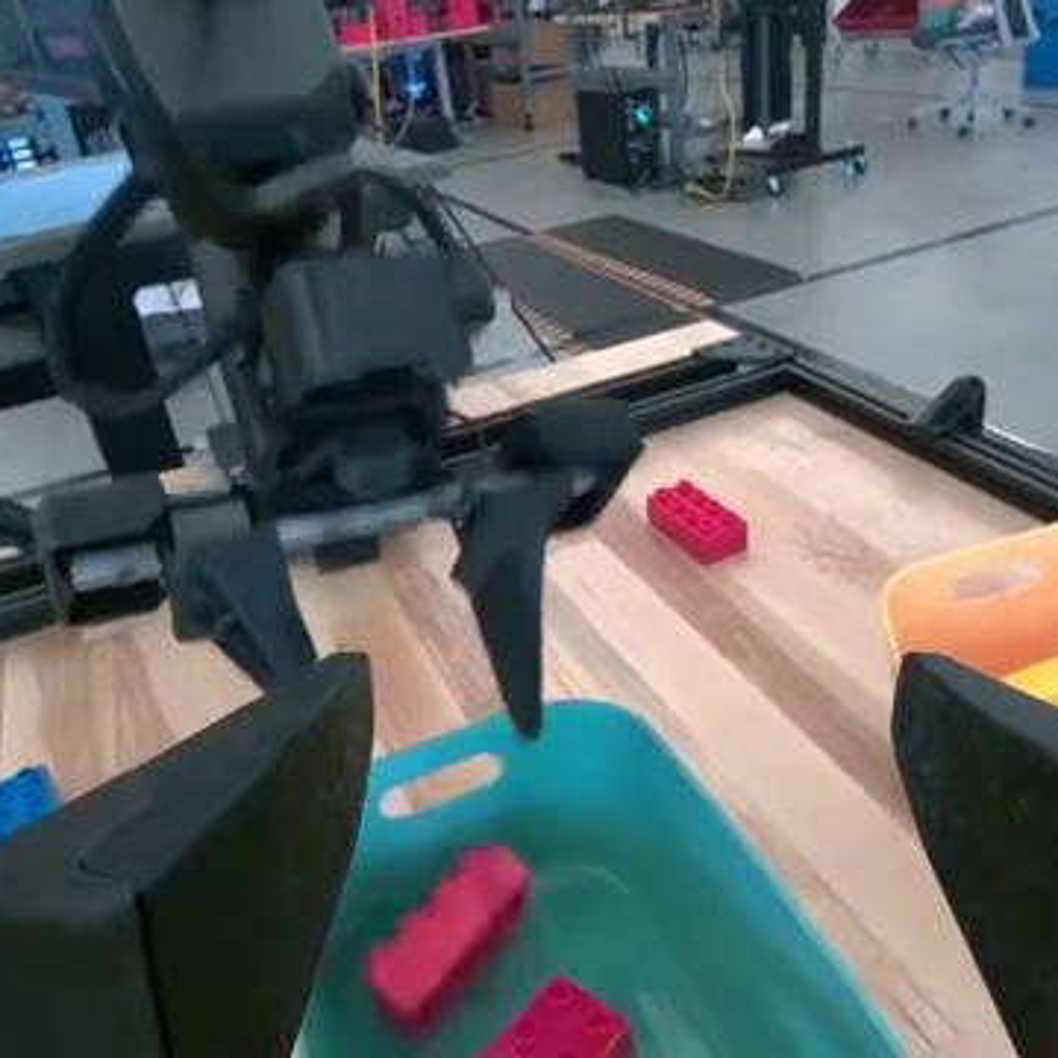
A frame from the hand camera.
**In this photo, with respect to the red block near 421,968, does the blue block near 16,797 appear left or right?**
Left.

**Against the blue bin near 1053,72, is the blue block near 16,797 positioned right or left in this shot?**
Left.

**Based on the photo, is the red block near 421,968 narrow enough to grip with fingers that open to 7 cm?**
Yes.

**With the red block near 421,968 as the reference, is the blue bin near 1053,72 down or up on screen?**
Up.

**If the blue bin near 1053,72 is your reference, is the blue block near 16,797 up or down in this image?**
Down.

